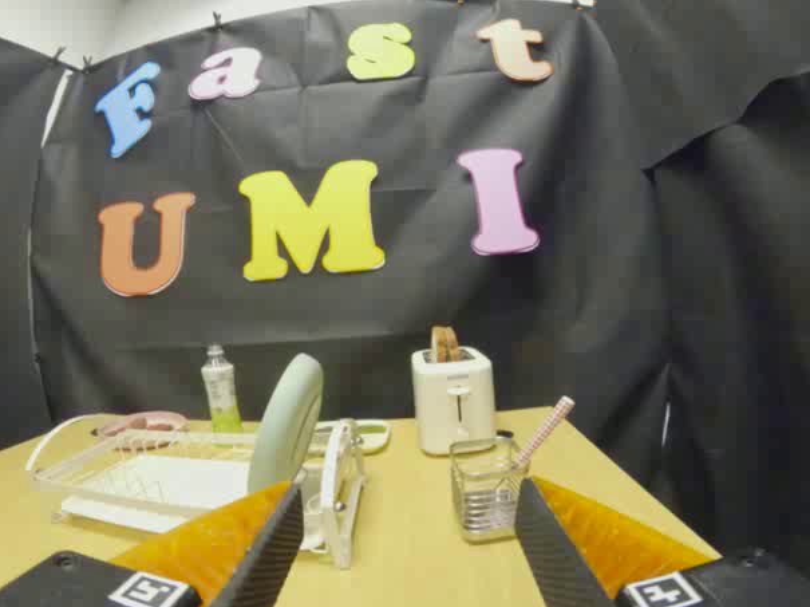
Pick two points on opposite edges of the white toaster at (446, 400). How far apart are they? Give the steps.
Physical size ~ 12.2 cm
Opposite edges: (415, 404), (493, 396)
Apparent size = sqrt((493 - 415)**2 + (404 - 396)**2) = 78 px
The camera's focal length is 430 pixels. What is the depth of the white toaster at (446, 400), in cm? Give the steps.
Depth = focal length * physical size / apparent size = 430 * 12.2 / 78 = 67.3 cm
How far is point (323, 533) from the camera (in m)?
0.371
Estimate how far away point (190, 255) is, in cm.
96.7
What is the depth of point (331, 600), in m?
0.294
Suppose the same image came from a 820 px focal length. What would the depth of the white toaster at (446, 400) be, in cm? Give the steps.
Depth = focal length * physical size / apparent size = 820 * 12.2 / 78 = 128.3 cm
